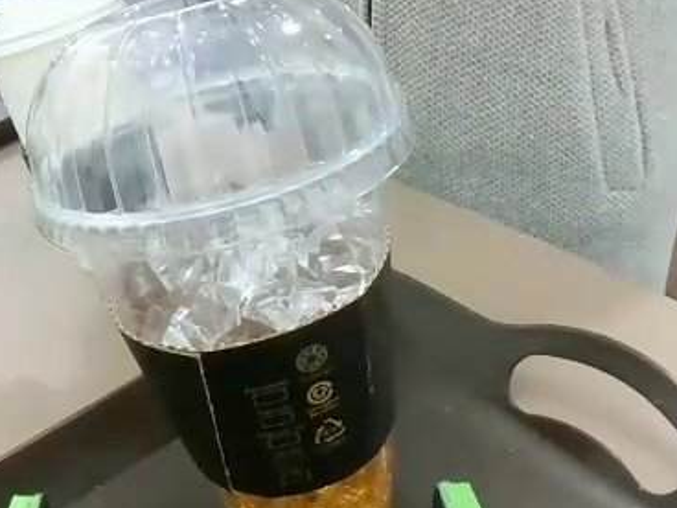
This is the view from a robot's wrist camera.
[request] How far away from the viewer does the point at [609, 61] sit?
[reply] 14.6 inches
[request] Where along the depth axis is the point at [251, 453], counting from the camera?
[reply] 6.5 inches
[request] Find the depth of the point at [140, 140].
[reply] 4.8 inches
